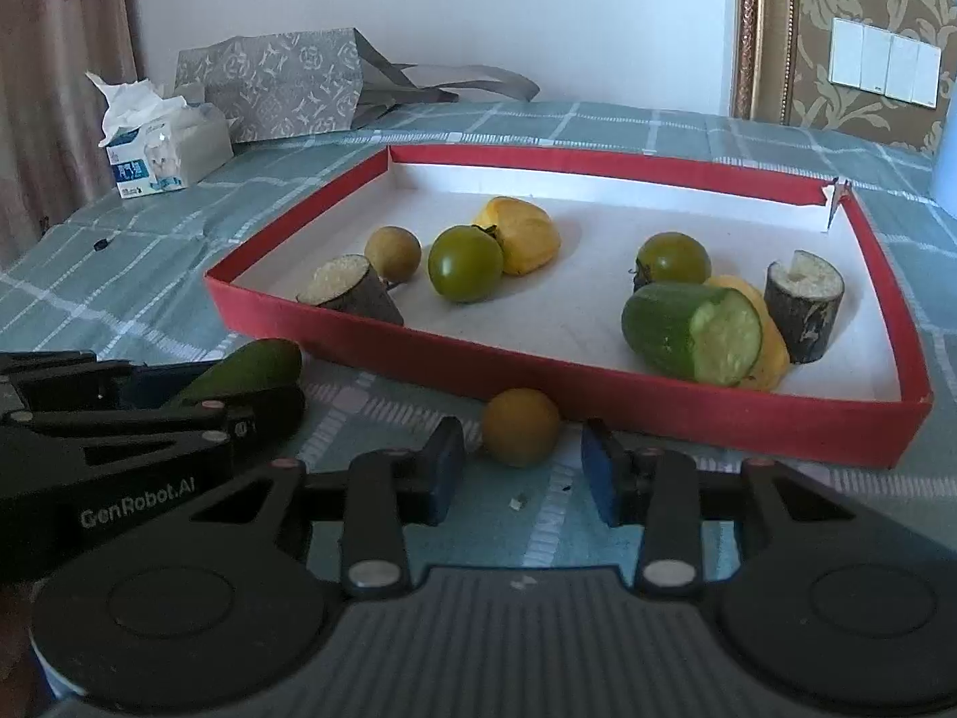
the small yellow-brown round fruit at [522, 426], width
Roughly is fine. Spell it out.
three centimetres
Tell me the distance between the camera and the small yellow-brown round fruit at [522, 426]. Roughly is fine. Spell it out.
fifteen centimetres
